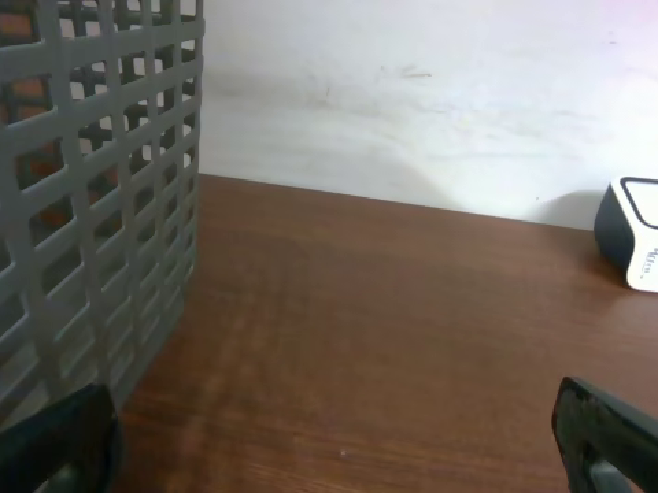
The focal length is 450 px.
Looking at the spot at pixel (448, 366) and the spot at pixel (392, 119), the one further back is the spot at pixel (392, 119).
A string stretched from the spot at pixel (588, 460) to the spot at pixel (590, 166) would measure 568mm.
The distance between the camera and the spot at pixel (121, 82) comes out to 199mm.
Weighing the spot at pixel (590, 166) against the spot at pixel (150, 204) for camera distance, the nearer is the spot at pixel (150, 204).
Of the spot at pixel (158, 314) and the spot at pixel (588, 460), the lower depth value goes to the spot at pixel (588, 460).
The spot at pixel (158, 314) and the spot at pixel (121, 82) sit about 163mm from each other.
From the spot at pixel (392, 119) to the spot at pixel (150, 204) it is 401mm.
